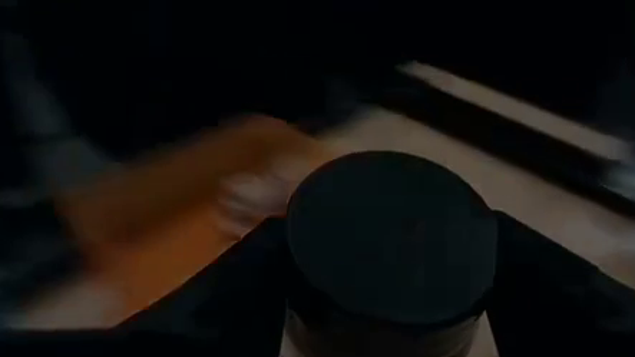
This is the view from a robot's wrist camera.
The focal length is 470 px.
Operator: How far does pixel (502, 149) lie from the point of view of this shot? Tell me briefly.
Robot: 543 mm or so.
Operator: Please tell me the depth of the dark lid at (390, 234) as seen from the camera. Answer in a sentence.
Robot: The camera is 88 mm from the dark lid at (390, 234).
Operator: I'm wondering how far pixel (502, 149) is from the dark lid at (390, 234). Tell me briefly.
Robot: Straight line: 502 mm.
Operator: What's the distance from my viewpoint to pixel (609, 235)? Answer in a sentence.
Robot: Its depth is about 447 mm.
